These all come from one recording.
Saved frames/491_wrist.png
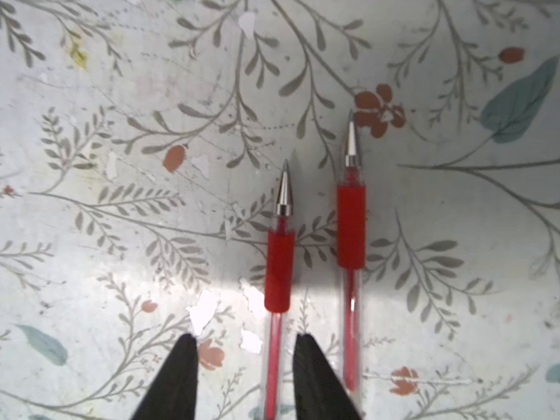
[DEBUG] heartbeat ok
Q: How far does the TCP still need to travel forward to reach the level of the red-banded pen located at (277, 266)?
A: about 3.5 centimetres
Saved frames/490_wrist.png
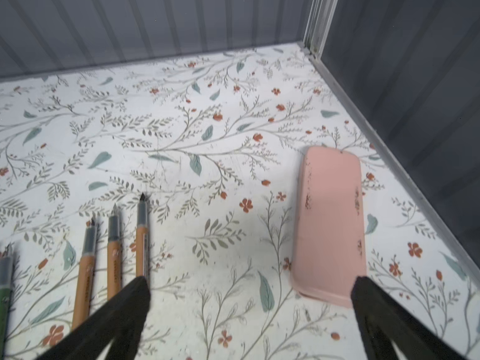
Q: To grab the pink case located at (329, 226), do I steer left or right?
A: right
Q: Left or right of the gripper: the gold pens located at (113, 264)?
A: left
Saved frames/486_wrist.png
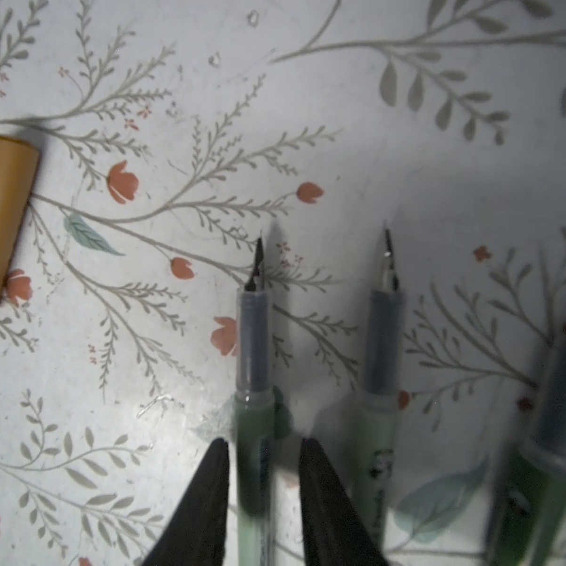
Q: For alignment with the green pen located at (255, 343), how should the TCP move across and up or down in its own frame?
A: left 0.5 centimetres, up 3.1 centimetres
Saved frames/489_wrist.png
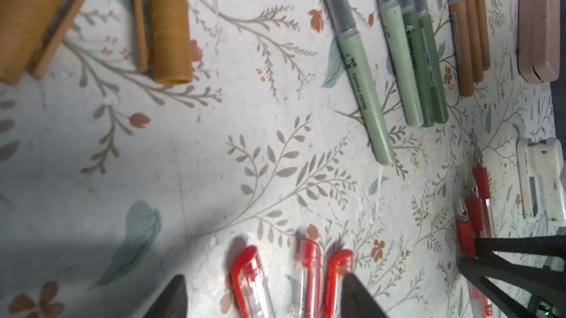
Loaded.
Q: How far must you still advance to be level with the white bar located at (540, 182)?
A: about 22.3 centimetres
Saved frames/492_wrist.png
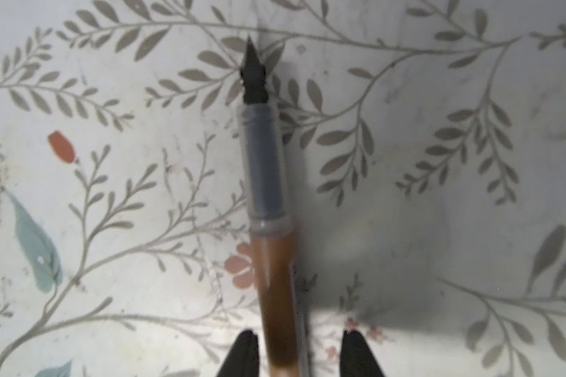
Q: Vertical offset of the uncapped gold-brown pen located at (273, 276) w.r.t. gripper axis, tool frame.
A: up 1.5 centimetres
